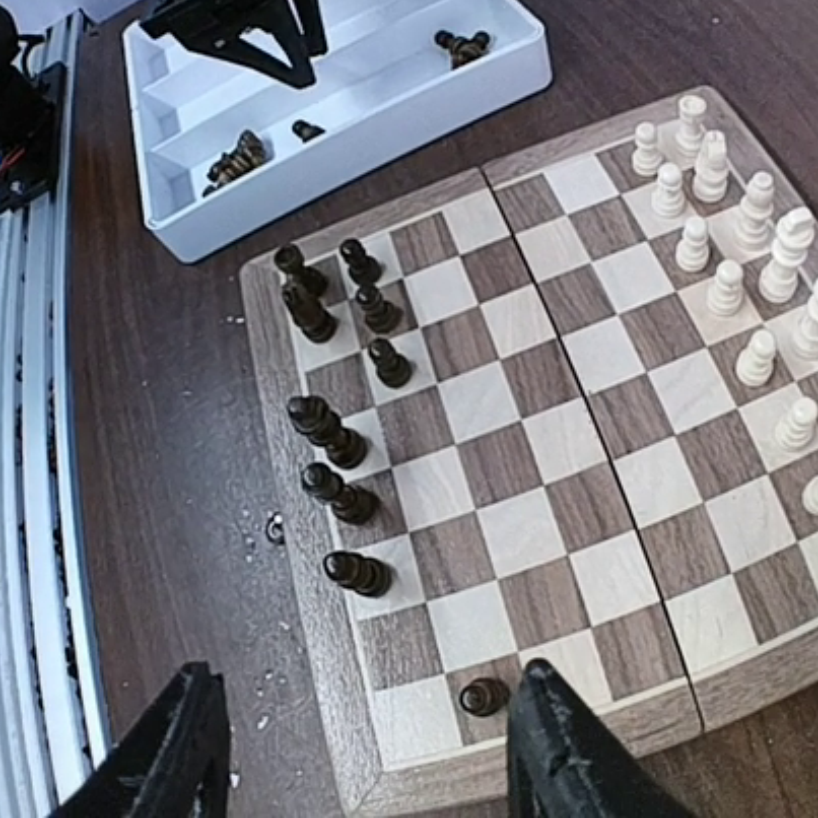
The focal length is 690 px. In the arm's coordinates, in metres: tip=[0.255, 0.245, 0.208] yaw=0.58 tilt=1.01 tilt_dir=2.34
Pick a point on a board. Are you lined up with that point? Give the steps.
Board: pixel (593, 512)
Where the gripper would land, going straight down: (497, 702)
Offset right in the image ≈ 0.044 m
Offset up in the image ≈ 0.071 m
Image right, in the arm's axes = (cos(yaw), sin(yaw)) = (cos(0.58), sin(0.58)) = (0.836, 0.548)
Image up, in the arm's axes = (-sin(yaw), cos(yaw)) = (-0.548, 0.836)
Move = offset right * image right + offset up * image up = 0.044 * (0.836, 0.548) + 0.071 * (-0.548, 0.836) = (-0.002, 0.083) m
Goal = tip + move = (0.255, 0.245) + (-0.002, 0.083) = (0.253, 0.328) m
Length of the move = sqrt((-0.002)^2 + 0.083^2) = 0.083 m
Lined up (within 0.02 m)? 0.083 >= 0.02, so no
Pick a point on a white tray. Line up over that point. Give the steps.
White tray: pixel (417, 96)
Where the gripper would land, going straight down: (497, 702)
Offset right in the image ≈ -0.008 m
Offset up in the image ≈ 0.311 m
Image right, in the arm's axes = (cos(yaw), sin(yaw)) = (cos(0.58), sin(0.58)) = (0.836, 0.548)
Image up, in the arm's axes = (-sin(yaw), cos(yaw)) = (-0.548, 0.836)
Move = offset right * image right + offset up * image up = -0.008 * (0.836, 0.548) + 0.311 * (-0.548, 0.836) = (-0.177, 0.256) m
Goal = tip + move = (0.255, 0.245) + (-0.177, 0.256) = (0.078, 0.501) m
Length of the move = sqrt((-0.177)^2 + 0.256^2) = 0.311 m
Lined up already (within 0.02 m)? 0.311 >= 0.02, so no
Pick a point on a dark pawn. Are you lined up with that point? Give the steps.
Dark pawn: pixel (354, 573)
Where the gripper would land, going straight down: (497, 702)
Offset right in the image ≈ -0.047 m
Offset up in the image ≈ 0.051 m
Image right, in the arm's axes = (cos(yaw), sin(yaw)) = (cos(0.58), sin(0.58)) = (0.836, 0.548)
Image up, in the arm's axes = (-sin(yaw), cos(yaw)) = (-0.548, 0.836)
Move = offset right * image right + offset up * image up = -0.047 * (0.836, 0.548) + 0.051 * (-0.548, 0.836) = (-0.067, 0.017) m
Goal = tip + move = (0.255, 0.245) + (-0.067, 0.017) = (0.188, 0.262) m
Length of the move = sqrt((-0.067)^2 + 0.017^2) = 0.069 m
Lined up (within 0.02 m)? 0.069 >= 0.02, so no
